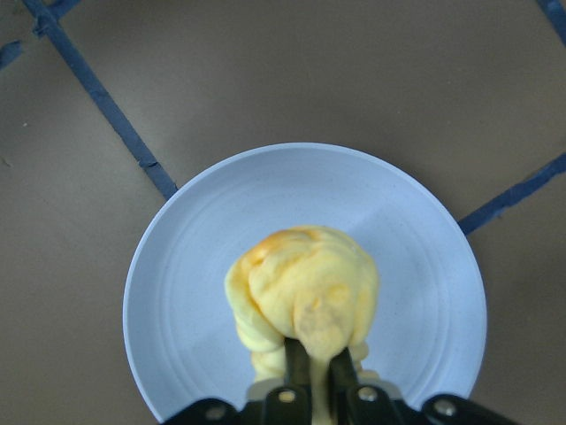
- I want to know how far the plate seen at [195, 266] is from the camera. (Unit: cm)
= 24.4
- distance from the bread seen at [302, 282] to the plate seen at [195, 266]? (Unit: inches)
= 4.2
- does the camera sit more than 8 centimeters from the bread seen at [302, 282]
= yep
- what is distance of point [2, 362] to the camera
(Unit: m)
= 0.265
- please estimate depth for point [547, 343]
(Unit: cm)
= 24.8
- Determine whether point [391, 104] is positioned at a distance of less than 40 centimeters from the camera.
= yep
